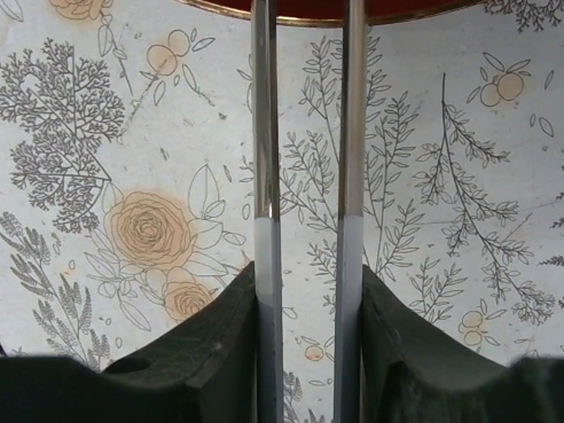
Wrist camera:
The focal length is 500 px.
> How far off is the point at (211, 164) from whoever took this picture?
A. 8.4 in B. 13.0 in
A. 8.4 in
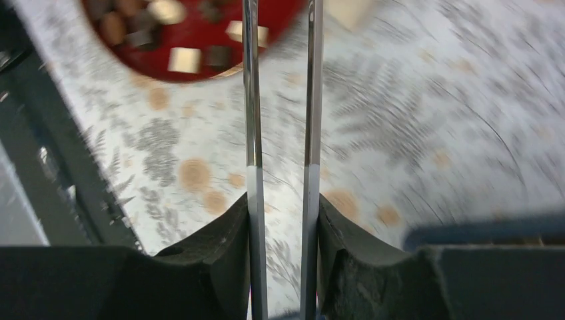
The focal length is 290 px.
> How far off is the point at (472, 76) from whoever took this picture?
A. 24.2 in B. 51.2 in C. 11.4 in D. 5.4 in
C. 11.4 in
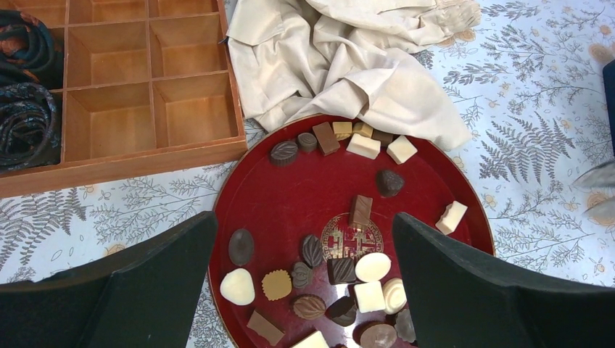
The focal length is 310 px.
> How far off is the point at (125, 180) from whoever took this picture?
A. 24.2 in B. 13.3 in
B. 13.3 in
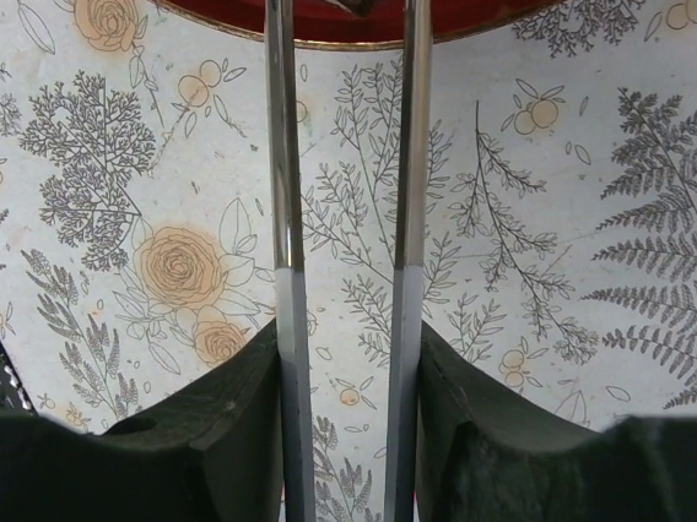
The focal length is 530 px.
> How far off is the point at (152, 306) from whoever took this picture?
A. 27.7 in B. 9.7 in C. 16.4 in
B. 9.7 in
